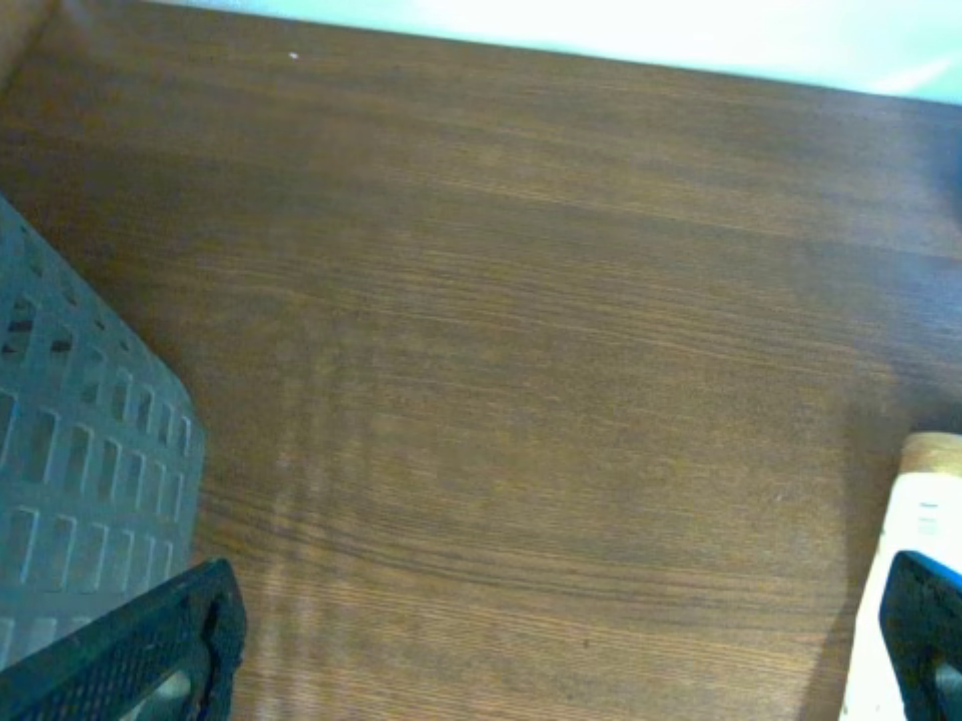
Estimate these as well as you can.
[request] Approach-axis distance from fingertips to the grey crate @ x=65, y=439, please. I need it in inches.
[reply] 6.0 inches.
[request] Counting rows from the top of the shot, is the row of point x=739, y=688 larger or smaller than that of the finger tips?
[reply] Larger.
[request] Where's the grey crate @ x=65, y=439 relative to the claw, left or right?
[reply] Left.
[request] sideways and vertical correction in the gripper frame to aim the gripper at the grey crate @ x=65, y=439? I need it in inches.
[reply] Left: 8.1 inches; down: 2.9 inches.
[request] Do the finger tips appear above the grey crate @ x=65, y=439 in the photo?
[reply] No.
